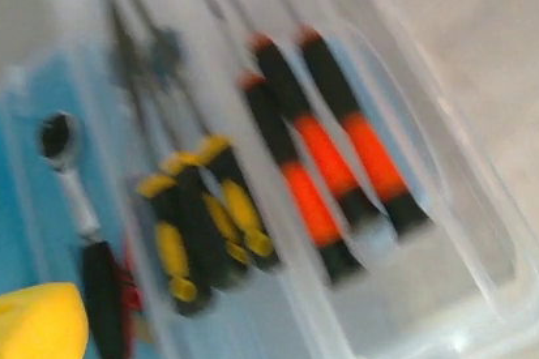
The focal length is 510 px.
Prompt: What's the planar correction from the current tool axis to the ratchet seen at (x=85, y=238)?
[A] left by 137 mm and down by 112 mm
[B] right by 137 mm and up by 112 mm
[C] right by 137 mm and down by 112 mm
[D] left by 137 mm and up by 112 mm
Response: [A] left by 137 mm and down by 112 mm

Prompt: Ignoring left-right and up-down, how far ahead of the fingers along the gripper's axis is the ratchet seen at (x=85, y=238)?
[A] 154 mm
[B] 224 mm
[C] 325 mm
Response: [A] 154 mm

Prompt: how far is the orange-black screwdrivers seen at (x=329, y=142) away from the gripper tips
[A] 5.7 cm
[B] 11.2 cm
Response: [B] 11.2 cm

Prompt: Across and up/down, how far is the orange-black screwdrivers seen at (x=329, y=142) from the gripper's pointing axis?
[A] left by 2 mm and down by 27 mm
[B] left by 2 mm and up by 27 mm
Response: [A] left by 2 mm and down by 27 mm

